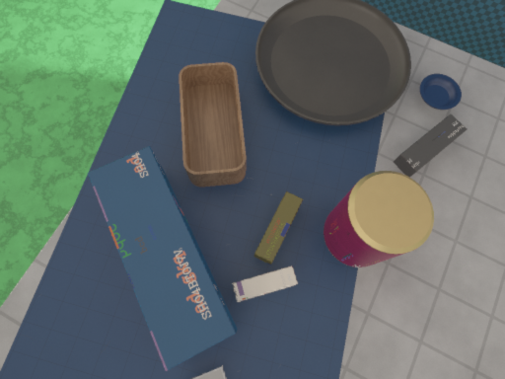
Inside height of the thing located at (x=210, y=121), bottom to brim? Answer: ~4 cm
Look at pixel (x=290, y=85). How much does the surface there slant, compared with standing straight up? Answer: ~90°
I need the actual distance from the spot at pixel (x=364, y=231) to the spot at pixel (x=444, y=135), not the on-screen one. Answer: ~21 cm
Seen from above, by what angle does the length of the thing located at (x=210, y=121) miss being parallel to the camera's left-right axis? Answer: ~84°
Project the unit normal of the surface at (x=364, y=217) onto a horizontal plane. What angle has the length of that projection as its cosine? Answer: ~90°
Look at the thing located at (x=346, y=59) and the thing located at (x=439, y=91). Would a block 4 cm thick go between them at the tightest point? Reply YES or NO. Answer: NO
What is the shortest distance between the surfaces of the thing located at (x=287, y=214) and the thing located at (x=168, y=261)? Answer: ~5 cm
